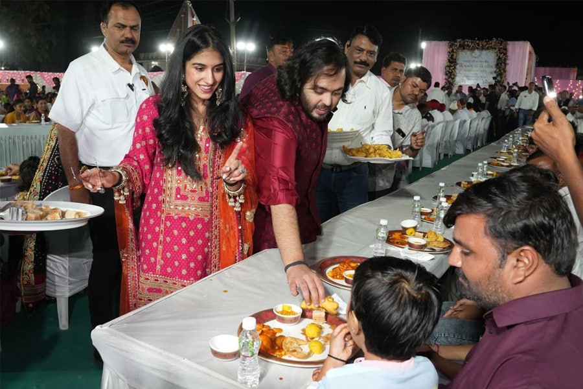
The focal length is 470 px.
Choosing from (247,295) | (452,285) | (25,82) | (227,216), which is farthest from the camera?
(25,82)

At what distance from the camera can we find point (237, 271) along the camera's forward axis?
5.77 feet

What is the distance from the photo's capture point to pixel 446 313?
2.02m

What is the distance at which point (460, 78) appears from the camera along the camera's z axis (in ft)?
59.5

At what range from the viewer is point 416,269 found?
3.56 ft

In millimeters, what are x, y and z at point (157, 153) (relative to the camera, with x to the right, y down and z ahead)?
(-569, -172, 1988)

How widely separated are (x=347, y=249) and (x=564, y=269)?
1.13 meters

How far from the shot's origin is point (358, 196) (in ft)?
10.6

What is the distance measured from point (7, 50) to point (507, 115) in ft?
57.8

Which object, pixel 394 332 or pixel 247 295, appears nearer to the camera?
pixel 394 332

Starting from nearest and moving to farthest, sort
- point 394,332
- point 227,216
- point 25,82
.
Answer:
point 394,332 < point 227,216 < point 25,82

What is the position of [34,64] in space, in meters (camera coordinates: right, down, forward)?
(-11.33, -5.73, 20.62)

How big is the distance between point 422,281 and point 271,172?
0.91 meters

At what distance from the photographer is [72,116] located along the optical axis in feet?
8.00

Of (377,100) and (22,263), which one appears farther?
(377,100)

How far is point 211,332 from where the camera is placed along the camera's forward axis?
4.25ft

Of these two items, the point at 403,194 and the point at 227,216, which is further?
the point at 403,194

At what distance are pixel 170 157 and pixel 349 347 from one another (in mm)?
1140

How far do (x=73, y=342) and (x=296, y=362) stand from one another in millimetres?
1961

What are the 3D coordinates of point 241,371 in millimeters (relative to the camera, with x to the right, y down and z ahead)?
(-117, 414, 1094)

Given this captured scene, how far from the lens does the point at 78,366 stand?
2.40 meters

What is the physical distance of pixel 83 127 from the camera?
8.23 feet

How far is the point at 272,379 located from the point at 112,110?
6.24 feet
